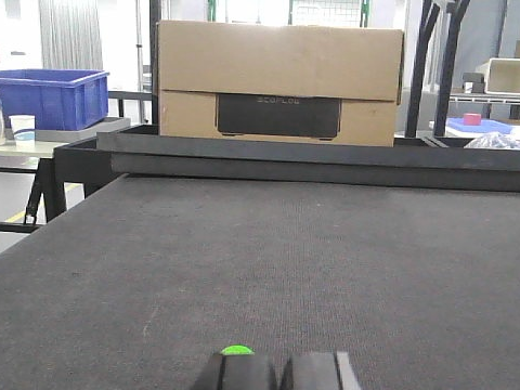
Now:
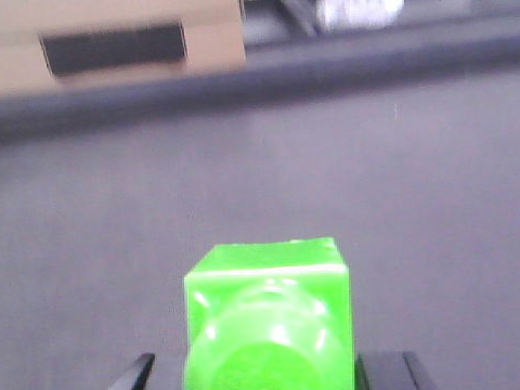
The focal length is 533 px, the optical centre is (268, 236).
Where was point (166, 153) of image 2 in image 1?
[303, 200]
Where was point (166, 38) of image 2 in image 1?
[324, 112]
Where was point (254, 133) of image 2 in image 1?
[392, 200]
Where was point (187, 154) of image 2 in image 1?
[324, 203]
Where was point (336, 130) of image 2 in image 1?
[481, 208]
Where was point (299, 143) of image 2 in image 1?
[440, 211]
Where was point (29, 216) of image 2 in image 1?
[168, 217]
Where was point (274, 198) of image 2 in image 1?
[410, 240]
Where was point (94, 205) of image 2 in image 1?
[228, 219]
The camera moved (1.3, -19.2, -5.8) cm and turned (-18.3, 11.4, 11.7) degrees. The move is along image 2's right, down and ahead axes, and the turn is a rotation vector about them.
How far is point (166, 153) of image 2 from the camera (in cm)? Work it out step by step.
Match in image 1: (303, 200)
Lens distortion: small
Corrected for the turn = (303, 200) rotated by (18.3, -11.4, -11.7) degrees = (167, 23)
Parallax in y = 23 - 153 = -130 px
Pixels from centre = 23 - 236 = -213 px
Depth = (focal length * move down - pixels from centre * move ahead) / parallax = (533 * (-19.2) - (-213) * (-5.8)) / (-130) = (-10233.6 - 1235.4) / (-130) = -11469 / (-130) = 88.2 cm
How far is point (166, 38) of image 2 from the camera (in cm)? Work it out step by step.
Match in image 1: (324, 112)
Lens distortion: small
Corrected for the turn = (324, 112) rotated by (18.3, -11.4, -11.7) degrees = (168, -89)
Parallax in y = -89 - 38 = -127 px
Pixels from centre = -89 - 236 = -325 px
Depth = (focal length * move down - pixels from centre * move ahead) / parallax = (533 * (-19.2) - (-325) * (-5.8)) / (-127) = (-10233.6 - 1885) / (-127) = -12118.6 / (-127) = 95.4 cm
